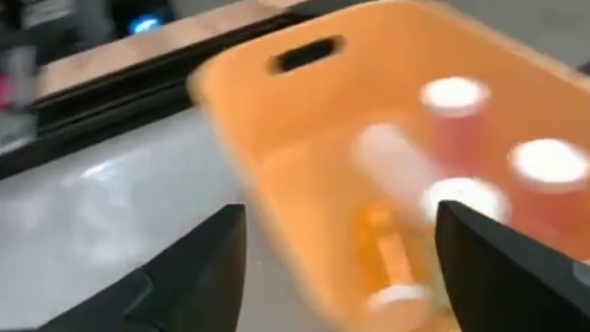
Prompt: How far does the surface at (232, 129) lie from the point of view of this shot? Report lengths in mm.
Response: 269

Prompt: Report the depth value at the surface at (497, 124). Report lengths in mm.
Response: 250

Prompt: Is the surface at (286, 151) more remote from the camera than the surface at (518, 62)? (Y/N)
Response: Y

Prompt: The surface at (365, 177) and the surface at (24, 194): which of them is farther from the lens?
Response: surface at (24, 194)

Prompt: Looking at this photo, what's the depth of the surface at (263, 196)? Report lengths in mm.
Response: 219

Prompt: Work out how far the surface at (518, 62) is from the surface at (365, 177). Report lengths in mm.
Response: 107

